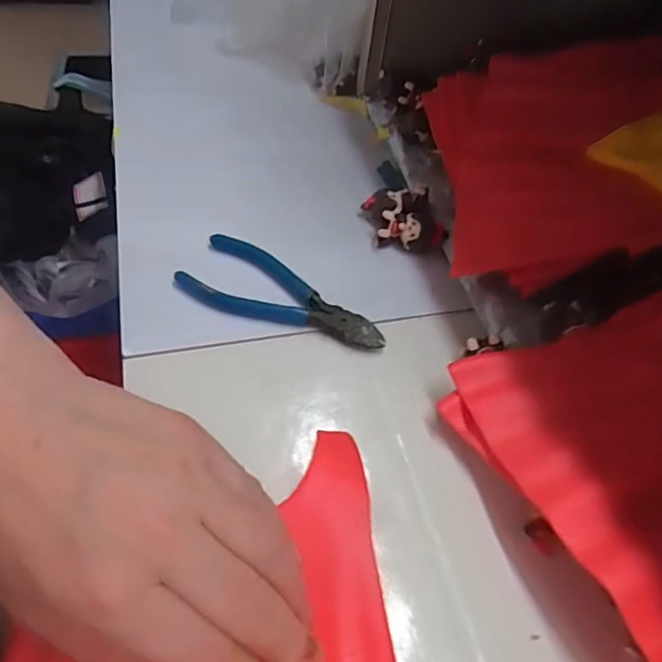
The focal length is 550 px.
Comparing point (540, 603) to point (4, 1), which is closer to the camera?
point (540, 603)

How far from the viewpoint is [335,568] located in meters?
0.228

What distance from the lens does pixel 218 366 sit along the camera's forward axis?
30.1cm

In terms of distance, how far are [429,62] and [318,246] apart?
209 millimetres

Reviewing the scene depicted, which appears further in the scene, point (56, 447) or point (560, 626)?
point (560, 626)

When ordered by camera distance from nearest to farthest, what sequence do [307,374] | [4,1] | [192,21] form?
[307,374] < [192,21] < [4,1]

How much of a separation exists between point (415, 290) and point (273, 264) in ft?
0.300

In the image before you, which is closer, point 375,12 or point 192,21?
point 375,12

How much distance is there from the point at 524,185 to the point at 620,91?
95mm

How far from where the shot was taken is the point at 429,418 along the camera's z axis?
0.959 ft

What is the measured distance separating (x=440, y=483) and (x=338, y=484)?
0.056 m

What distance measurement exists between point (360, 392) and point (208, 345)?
0.292 ft

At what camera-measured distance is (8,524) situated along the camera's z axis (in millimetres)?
161

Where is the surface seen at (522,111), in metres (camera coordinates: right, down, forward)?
(0.130, -0.150, 0.373)

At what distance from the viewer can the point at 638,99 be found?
348 millimetres

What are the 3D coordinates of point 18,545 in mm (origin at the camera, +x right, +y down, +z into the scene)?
(-91, 63, 160)

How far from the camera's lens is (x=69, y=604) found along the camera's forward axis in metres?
0.158

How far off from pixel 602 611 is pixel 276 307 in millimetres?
217

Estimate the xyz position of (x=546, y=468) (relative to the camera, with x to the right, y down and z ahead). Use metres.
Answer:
(0.094, 0.060, 0.239)

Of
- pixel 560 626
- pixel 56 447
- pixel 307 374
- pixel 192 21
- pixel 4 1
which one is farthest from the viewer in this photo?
pixel 4 1

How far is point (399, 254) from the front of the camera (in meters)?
0.369

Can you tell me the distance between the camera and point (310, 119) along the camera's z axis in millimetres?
461

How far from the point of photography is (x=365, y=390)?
300mm
